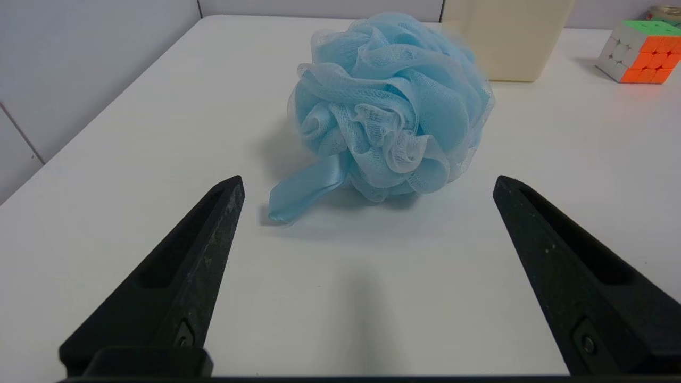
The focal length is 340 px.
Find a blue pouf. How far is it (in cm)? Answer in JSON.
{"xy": [391, 104], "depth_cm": 18.5}
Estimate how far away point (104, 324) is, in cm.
6.6
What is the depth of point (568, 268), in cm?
8.4
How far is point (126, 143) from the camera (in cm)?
29.6
